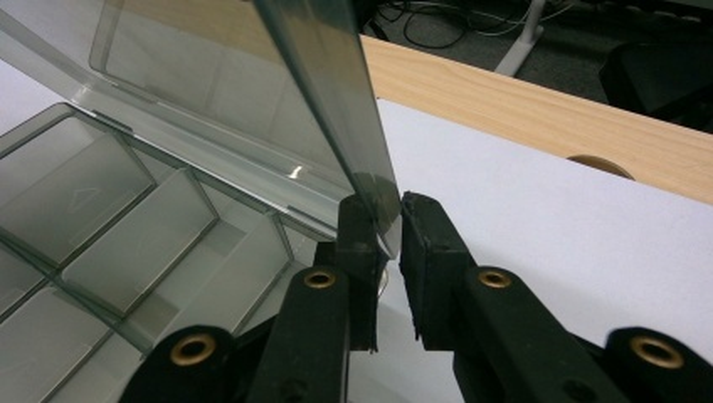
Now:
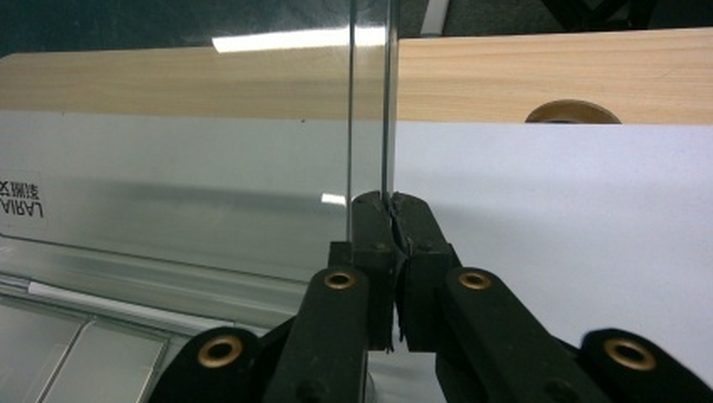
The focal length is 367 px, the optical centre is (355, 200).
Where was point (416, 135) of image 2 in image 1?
[468, 137]
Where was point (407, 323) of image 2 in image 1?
on the gripper
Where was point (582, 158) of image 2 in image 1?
[599, 197]
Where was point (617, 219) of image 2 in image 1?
[613, 248]
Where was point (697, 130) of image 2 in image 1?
[700, 206]
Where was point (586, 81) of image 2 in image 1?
[622, 149]
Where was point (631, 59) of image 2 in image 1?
[666, 145]
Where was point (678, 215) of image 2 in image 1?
[663, 261]
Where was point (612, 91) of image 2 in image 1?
[642, 164]
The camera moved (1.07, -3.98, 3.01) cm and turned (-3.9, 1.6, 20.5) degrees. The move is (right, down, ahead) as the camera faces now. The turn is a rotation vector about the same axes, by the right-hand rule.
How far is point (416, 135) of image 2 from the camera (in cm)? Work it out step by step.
In image 1: (468, 137)
Lens distortion: small
Without the rotation = (468, 137) rotated by (3.9, -1.6, -20.5) degrees = (425, 78)
Parallax in y = 78 − 135 = -57 px
Pixels from centre = 78 − 200 = -122 px
Depth = (focal length × move down − pixels from centre × move ahead) / parallax = (367 × (-3.98) − (-122) × 3.01) / (-57) = (-1460.66 − (-367.22)) / (-57) = -1093.44 / (-57) = 19.2 cm
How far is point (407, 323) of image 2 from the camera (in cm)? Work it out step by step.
In image 1: it moves with the camera, so can't triangulate
Depth ≈ 7.7 cm
